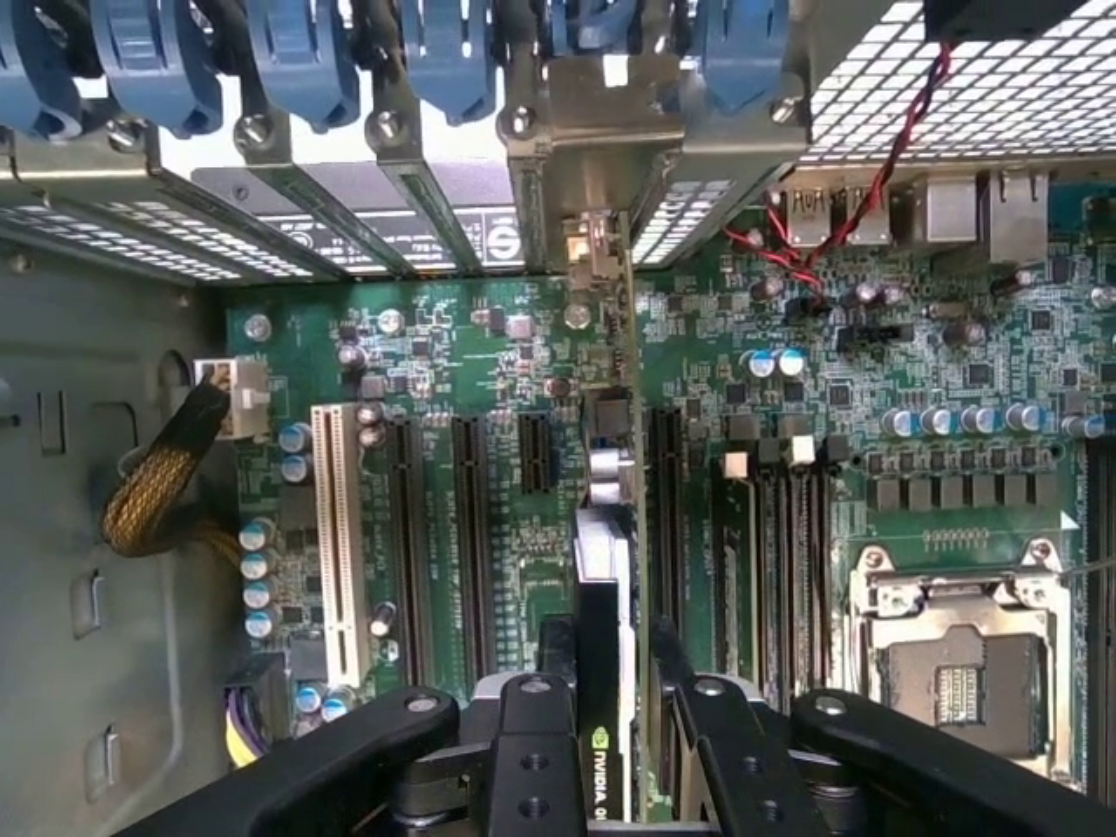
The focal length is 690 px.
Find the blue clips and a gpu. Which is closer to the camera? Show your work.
Blue clips: pixel (297, 53), depth ≈ 9.1 cm
Gpu: pixel (602, 604), depth ≈ 13.7 cm
Depths: 9.1 < 13.7
Closer: blue clips
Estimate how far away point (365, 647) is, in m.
0.21
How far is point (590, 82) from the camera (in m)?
0.10
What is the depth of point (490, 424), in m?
0.22
